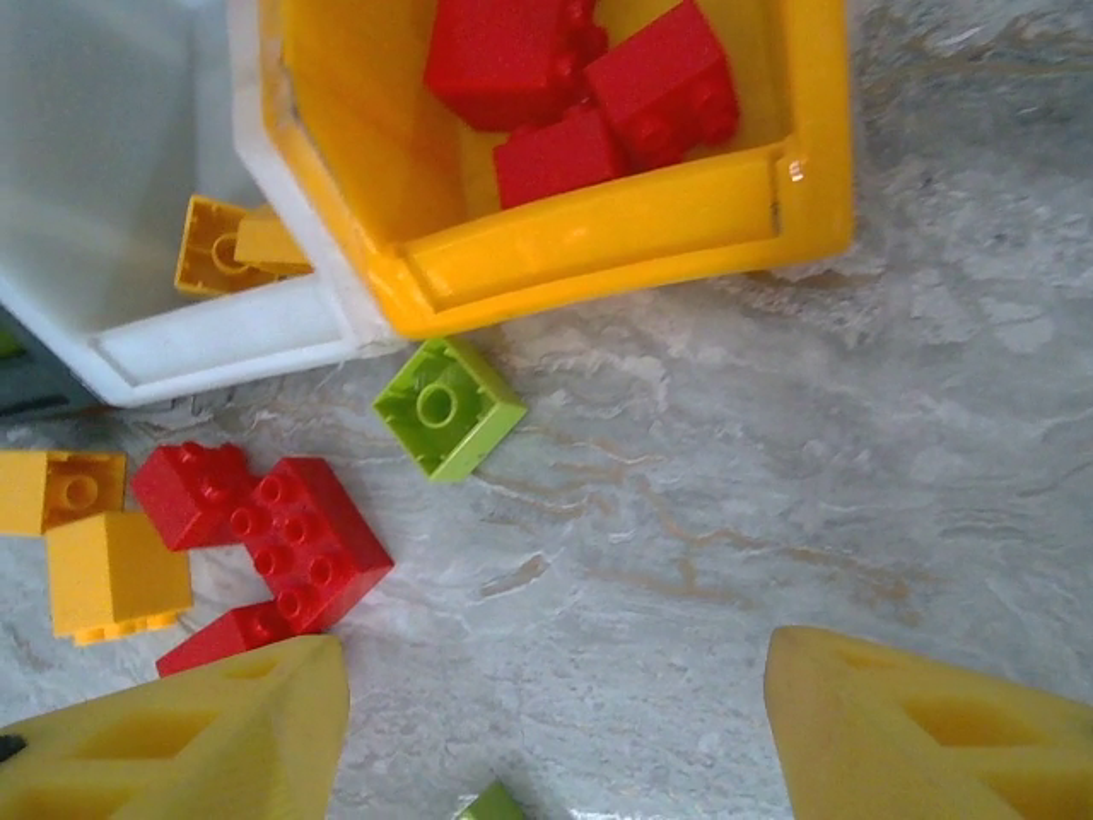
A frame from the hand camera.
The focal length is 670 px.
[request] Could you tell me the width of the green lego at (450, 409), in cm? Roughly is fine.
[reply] 3
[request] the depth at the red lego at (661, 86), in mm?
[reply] 162
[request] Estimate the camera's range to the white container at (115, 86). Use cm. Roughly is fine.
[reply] 24
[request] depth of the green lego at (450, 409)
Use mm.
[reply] 201
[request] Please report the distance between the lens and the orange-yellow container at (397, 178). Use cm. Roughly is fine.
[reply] 18
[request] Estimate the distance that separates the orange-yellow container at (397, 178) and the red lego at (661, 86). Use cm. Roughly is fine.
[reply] 7
